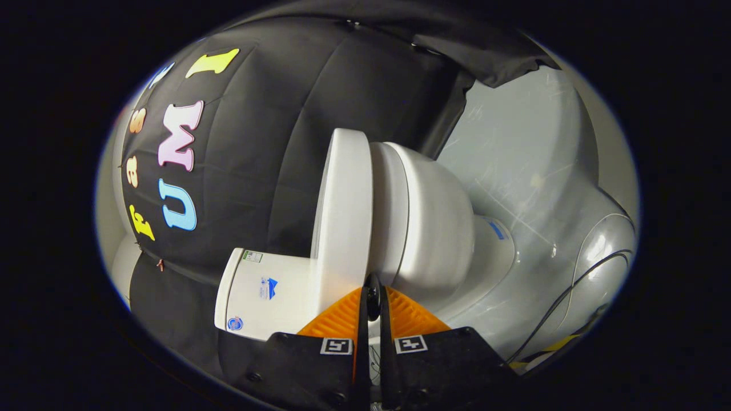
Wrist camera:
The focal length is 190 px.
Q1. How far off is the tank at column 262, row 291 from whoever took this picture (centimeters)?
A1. About 37.3 cm.

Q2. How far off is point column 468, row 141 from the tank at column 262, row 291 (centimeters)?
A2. About 87.4 cm.

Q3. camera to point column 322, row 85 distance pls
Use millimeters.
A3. About 508 mm.

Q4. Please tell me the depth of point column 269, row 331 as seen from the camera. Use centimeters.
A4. About 28.1 cm.

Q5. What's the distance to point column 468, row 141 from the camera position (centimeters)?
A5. About 60.6 cm.

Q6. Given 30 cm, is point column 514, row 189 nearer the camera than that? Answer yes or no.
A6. No.

